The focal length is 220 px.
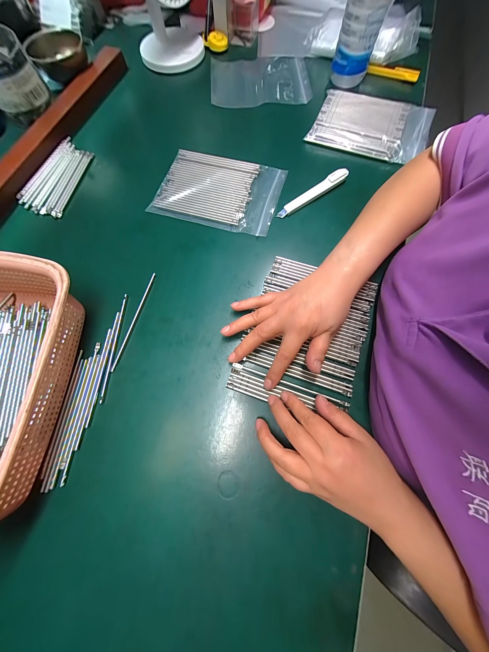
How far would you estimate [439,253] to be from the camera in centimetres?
21.9

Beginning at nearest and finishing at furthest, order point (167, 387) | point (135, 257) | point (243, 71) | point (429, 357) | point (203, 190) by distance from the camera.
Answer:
point (429, 357) < point (167, 387) < point (135, 257) < point (203, 190) < point (243, 71)

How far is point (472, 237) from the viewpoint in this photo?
0.200m

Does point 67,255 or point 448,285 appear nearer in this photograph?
point 448,285

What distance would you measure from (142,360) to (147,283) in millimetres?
112

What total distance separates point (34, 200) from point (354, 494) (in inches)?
23.69

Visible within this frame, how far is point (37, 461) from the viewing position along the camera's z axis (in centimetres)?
23.2

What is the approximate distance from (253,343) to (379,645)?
1.367 m

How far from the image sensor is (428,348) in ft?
0.627

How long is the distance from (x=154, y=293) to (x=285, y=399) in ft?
0.748

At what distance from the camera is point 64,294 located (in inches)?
9.23

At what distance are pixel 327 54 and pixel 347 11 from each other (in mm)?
165

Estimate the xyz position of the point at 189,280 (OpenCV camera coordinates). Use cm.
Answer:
(-8.0, -6.6, 31.8)

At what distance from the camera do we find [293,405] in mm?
238

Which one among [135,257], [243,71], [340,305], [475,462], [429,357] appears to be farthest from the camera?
[243,71]

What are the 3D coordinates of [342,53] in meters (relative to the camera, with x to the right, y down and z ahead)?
(0.176, -0.491, 0.394)

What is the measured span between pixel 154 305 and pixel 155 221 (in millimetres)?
148

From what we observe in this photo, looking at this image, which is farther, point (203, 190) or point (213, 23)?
point (213, 23)

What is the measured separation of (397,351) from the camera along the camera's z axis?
21.3 cm

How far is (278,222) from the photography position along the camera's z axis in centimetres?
34.0

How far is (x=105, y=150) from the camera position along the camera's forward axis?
0.596 metres

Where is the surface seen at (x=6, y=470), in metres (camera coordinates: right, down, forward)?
(-0.201, 0.122, 0.186)

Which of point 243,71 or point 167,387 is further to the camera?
point 243,71
